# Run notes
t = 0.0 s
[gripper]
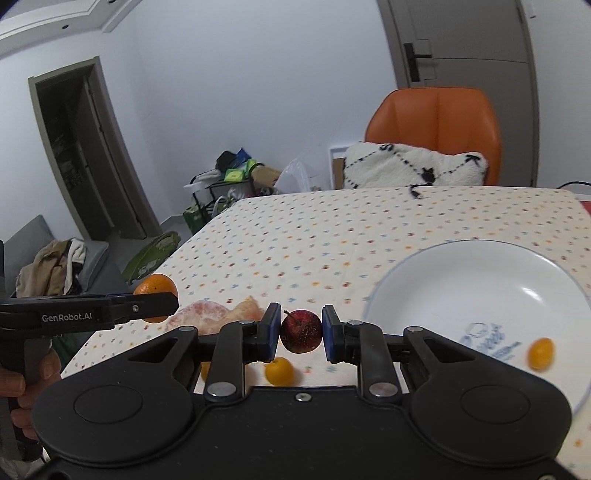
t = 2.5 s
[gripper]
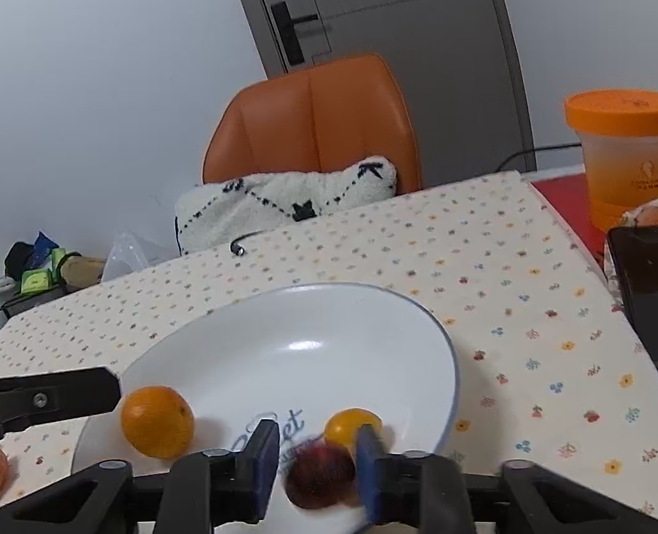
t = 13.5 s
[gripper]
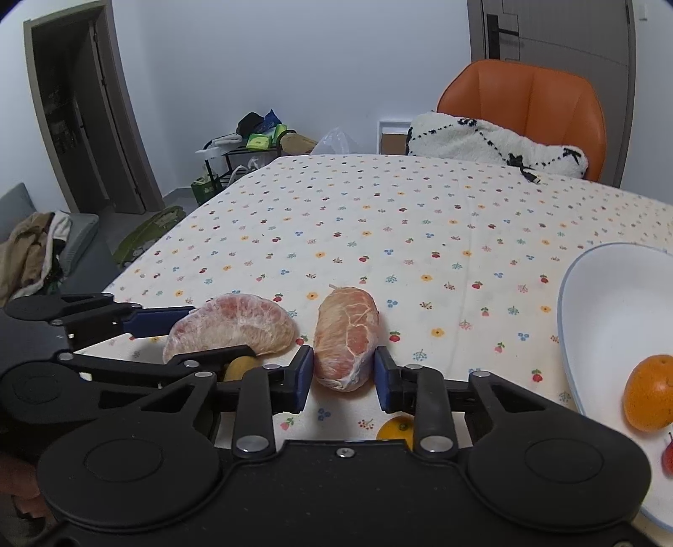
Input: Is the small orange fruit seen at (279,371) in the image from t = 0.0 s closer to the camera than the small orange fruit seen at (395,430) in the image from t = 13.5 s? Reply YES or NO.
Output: NO
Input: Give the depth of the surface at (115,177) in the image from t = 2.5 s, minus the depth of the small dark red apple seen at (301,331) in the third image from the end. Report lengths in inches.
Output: 64.3
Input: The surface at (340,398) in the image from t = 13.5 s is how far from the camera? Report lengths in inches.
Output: 6.2
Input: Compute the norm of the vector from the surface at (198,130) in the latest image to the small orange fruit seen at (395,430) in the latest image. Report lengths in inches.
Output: 96.4
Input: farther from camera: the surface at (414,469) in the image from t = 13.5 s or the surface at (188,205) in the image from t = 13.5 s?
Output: surface at (188,205) in the image from t = 13.5 s
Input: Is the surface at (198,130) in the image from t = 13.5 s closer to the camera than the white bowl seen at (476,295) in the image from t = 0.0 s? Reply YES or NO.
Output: NO
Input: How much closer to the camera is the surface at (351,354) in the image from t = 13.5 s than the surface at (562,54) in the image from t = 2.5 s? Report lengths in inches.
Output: 40.7
